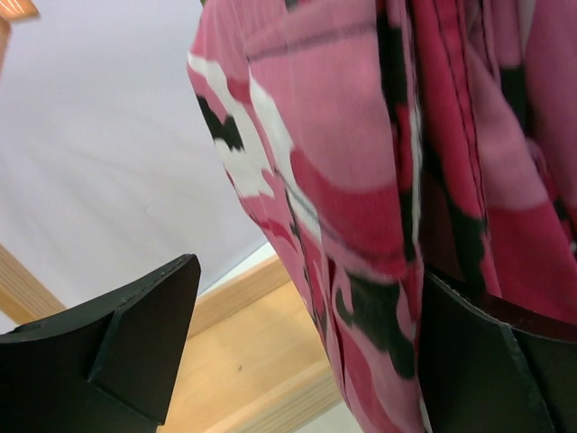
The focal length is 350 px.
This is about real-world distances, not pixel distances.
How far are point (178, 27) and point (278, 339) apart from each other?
19.91 inches

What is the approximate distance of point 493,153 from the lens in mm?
98

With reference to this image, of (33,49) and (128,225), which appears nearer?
(33,49)

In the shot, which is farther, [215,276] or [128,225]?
[215,276]

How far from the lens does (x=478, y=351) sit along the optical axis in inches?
3.13

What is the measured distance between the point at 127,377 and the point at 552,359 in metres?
0.091

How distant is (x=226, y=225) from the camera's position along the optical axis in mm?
672

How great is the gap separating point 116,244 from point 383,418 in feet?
1.822

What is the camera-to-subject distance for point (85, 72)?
0.507 metres

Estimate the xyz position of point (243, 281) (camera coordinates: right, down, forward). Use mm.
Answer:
(-75, 98, 534)

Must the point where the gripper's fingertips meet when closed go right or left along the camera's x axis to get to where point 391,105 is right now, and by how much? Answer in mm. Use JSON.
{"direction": "right", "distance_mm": 21}

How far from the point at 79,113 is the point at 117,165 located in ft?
0.293

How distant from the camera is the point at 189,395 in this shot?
43.9 centimetres

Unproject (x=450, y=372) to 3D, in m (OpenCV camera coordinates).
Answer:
(0.042, 0.042, 0.094)

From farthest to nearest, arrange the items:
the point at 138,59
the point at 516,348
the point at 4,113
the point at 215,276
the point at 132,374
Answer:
1. the point at 215,276
2. the point at 138,59
3. the point at 4,113
4. the point at 132,374
5. the point at 516,348

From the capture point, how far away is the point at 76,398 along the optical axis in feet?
0.227

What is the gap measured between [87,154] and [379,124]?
1.839 ft

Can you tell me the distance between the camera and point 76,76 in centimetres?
50.1

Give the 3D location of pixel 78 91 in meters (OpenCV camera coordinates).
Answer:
(-0.311, -0.182, 0.506)

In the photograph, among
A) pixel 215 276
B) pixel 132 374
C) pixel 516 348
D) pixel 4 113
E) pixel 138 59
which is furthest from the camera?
pixel 215 276

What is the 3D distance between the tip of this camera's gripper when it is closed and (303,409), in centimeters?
26.5

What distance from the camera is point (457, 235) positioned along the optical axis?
10.1 centimetres

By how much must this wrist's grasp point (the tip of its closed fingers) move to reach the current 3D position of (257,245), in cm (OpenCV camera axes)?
(-7.2, 3.8, 55.5)

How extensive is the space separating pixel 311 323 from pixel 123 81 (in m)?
0.454

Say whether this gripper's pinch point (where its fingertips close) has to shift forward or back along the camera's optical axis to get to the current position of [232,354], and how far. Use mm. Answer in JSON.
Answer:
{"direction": "forward", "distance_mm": 323}

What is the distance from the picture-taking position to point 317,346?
0.425m

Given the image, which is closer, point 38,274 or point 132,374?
point 132,374
